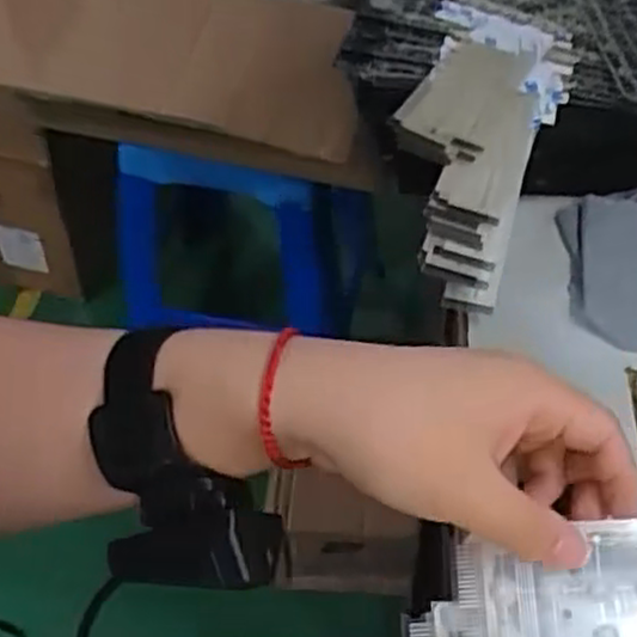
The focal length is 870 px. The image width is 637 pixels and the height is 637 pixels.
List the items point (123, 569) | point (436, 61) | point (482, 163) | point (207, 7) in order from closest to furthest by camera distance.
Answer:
point (123, 569), point (482, 163), point (436, 61), point (207, 7)

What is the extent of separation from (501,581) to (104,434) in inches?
6.53

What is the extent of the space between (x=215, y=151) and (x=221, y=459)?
2.614 feet

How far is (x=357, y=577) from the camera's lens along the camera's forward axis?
1.187 m

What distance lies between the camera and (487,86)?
1.485ft

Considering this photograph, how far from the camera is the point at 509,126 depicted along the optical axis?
0.436 m

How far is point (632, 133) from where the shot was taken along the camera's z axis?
0.448 metres

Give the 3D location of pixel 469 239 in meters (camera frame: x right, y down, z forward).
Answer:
(0.072, -0.038, 0.413)

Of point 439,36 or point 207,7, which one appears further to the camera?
point 207,7

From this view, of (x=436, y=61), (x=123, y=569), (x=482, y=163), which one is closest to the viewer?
(x=123, y=569)

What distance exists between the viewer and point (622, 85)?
456 millimetres

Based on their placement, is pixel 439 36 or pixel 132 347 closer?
pixel 132 347

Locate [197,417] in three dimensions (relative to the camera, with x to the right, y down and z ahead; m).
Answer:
(-0.046, 0.038, 0.343)

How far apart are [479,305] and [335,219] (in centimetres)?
72.8

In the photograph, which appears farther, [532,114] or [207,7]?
[207,7]

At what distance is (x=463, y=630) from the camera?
33.2cm

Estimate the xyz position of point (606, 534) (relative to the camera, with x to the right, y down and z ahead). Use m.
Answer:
(0.115, 0.087, 0.337)

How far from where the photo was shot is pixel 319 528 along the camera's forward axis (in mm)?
1064

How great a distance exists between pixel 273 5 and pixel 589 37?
525mm

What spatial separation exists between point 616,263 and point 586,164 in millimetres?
58

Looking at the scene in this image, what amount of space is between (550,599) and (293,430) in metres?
0.121

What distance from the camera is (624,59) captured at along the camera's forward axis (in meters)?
0.471

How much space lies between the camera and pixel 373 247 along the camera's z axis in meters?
1.167
